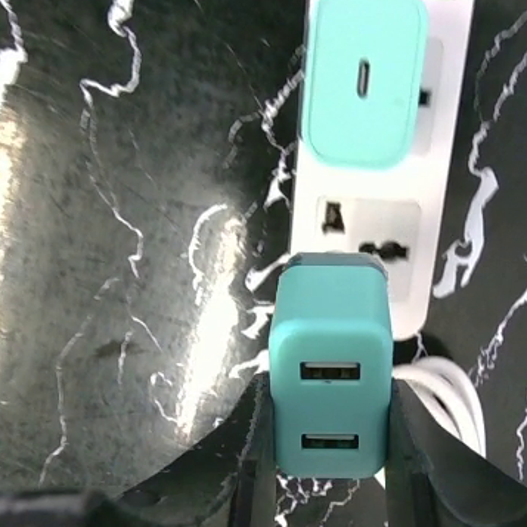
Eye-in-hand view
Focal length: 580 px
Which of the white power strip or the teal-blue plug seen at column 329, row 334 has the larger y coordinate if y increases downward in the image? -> the teal-blue plug
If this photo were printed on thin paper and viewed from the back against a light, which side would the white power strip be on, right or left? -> left
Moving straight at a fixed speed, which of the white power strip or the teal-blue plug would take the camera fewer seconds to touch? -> the teal-blue plug
